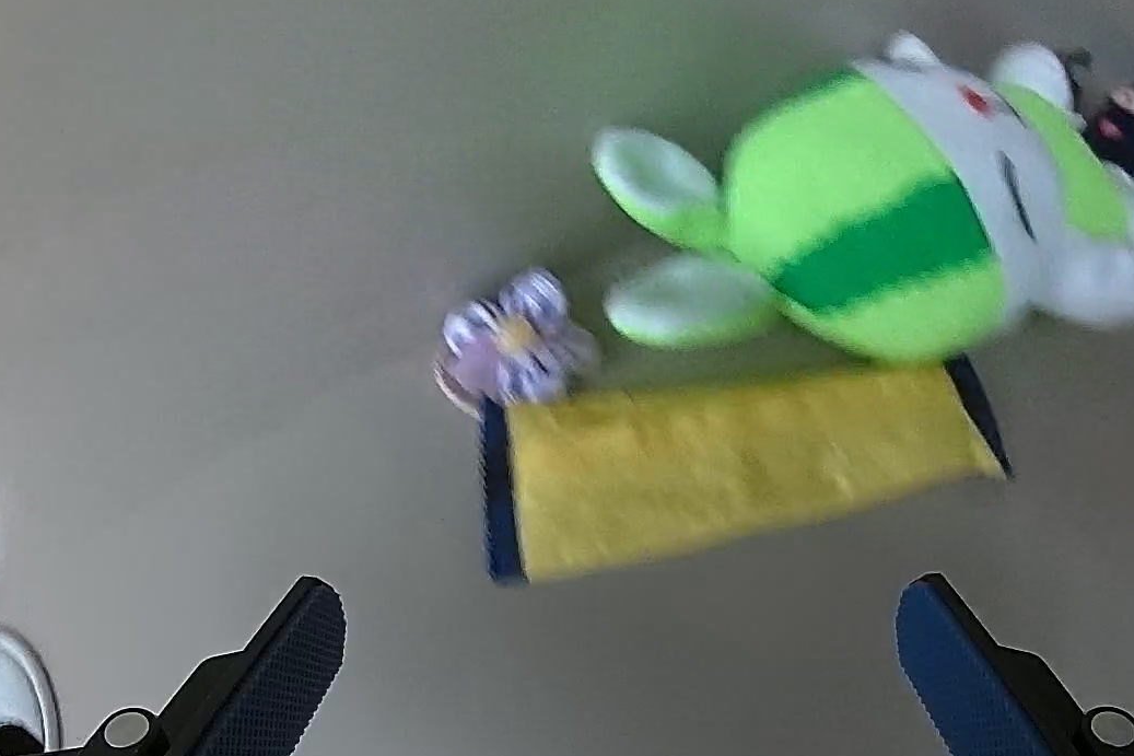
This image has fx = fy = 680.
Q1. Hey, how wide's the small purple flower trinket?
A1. 1.6 inches

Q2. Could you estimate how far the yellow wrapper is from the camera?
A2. 6.6 inches

